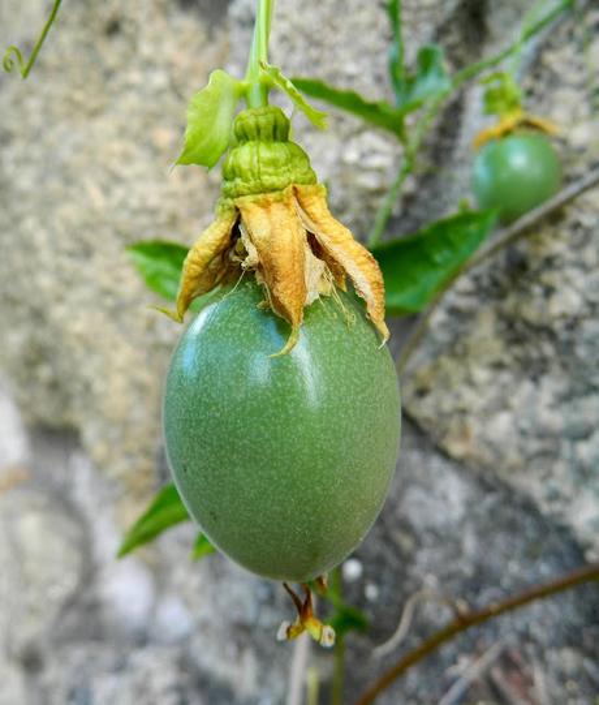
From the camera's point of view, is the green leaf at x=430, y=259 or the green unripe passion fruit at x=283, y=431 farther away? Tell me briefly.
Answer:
I'd go with the green leaf.
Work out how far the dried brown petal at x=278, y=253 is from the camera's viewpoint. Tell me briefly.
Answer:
20.2cm.
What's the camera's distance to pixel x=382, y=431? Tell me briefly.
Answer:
Maybe 20.5cm.
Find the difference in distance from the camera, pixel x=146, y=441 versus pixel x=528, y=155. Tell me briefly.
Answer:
My estimate is 9.8cm.
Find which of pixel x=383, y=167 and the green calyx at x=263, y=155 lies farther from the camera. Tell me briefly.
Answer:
Pixel x=383, y=167 sits farther back.
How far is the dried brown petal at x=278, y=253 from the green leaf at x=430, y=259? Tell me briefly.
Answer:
Roughly 8.7cm in a straight line.
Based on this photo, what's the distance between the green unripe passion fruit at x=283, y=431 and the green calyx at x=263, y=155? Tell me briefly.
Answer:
Just about 5.2cm.
